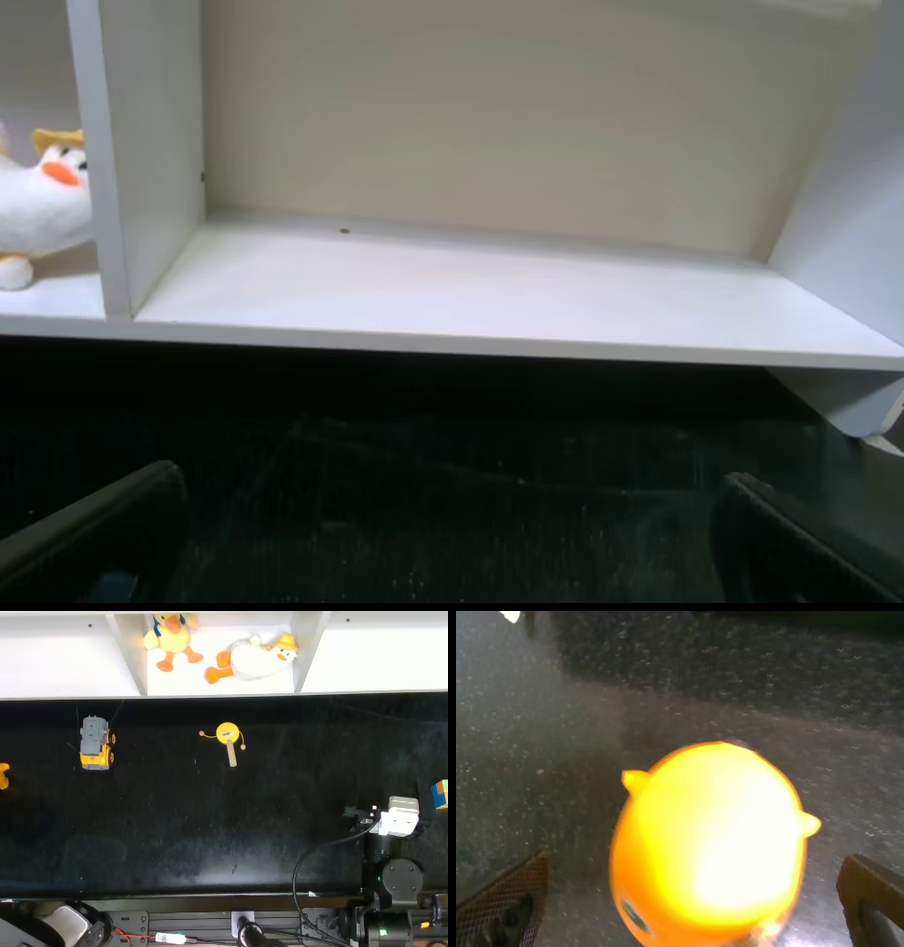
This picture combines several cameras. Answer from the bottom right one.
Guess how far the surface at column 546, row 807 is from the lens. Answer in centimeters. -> The depth is 22.7 cm.
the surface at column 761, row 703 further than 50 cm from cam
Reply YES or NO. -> NO
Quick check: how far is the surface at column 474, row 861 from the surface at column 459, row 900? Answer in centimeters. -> Looks like 18.4 cm.
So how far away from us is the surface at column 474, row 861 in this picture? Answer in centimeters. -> About 21.9 cm from the camera.
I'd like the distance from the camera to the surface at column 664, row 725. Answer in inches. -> About 9.5 in from the camera.
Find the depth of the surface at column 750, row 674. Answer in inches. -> 9.7 in or so.
